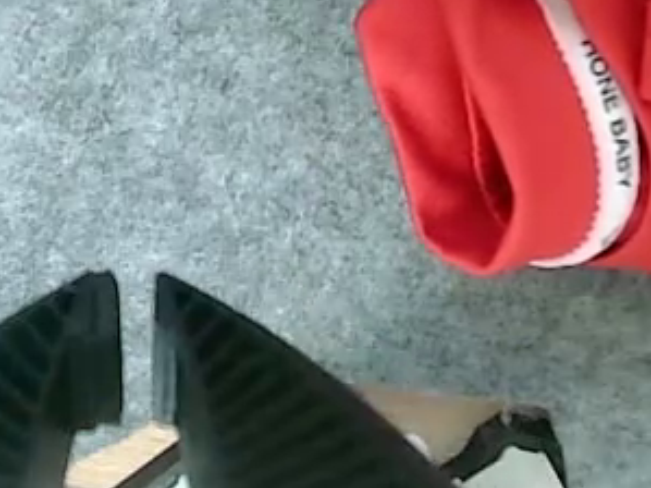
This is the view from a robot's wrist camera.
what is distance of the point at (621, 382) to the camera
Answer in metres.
0.214
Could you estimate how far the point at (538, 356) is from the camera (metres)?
0.204
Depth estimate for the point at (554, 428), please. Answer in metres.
0.217
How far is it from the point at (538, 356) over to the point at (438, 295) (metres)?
0.028
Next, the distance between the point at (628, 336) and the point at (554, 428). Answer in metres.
0.025
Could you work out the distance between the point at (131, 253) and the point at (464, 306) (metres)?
0.063
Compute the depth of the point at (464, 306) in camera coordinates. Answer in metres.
0.191
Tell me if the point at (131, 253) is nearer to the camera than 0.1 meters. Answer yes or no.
No.
